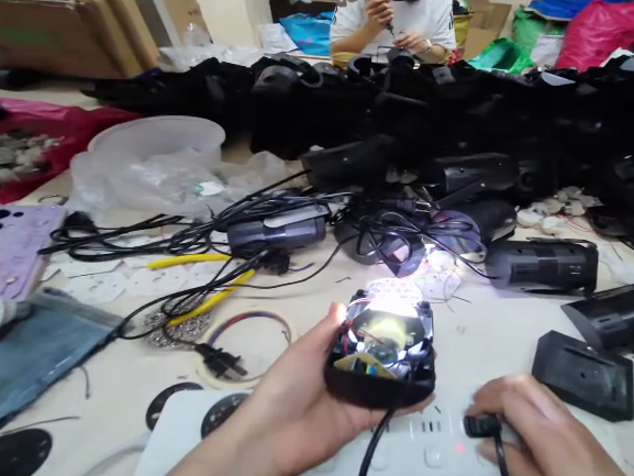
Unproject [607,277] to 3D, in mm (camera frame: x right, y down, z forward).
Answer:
(390, 76, 421)

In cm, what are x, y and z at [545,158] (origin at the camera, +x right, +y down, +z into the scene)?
(37.3, -16.5, 49.0)

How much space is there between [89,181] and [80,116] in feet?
0.885

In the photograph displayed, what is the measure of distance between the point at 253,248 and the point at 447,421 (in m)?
0.282

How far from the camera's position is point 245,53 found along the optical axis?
0.901 metres

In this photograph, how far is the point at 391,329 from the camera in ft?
0.970

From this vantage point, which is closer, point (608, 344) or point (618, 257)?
point (608, 344)

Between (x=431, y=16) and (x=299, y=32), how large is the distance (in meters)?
0.980

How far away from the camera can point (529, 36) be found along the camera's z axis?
1.975 metres

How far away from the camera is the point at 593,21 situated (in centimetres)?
144.5

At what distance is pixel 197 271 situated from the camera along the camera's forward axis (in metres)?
0.480

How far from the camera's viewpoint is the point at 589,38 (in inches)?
60.04

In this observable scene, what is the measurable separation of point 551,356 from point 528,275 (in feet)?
0.338

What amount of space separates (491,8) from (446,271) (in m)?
2.944

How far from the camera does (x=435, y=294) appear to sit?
41.9 cm

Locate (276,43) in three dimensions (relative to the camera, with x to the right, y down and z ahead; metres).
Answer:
(-0.223, -1.322, 1.664)

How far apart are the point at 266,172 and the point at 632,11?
252.8 centimetres

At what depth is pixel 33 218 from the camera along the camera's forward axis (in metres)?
0.514

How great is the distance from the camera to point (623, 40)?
4.808 feet
